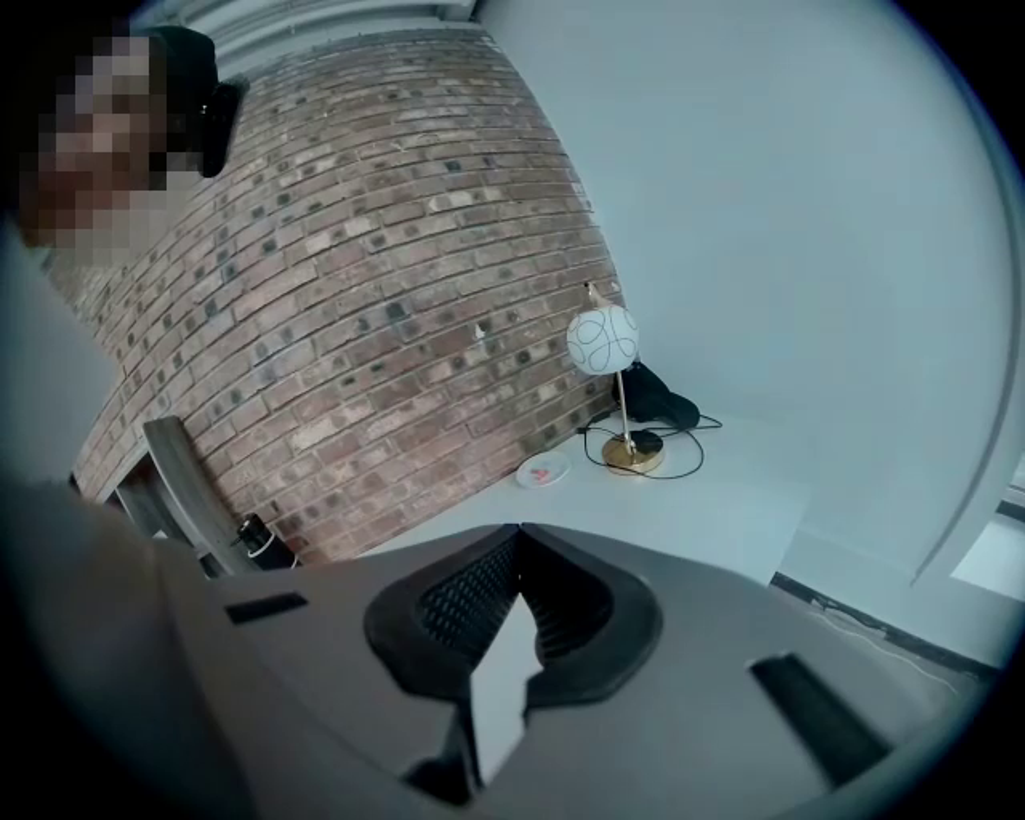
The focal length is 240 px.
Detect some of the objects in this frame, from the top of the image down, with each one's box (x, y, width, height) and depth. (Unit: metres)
- table lamp: [567, 285, 96, 191]; 0.373 m
- small white dish: [516, 452, 56, 36]; 0.644 m

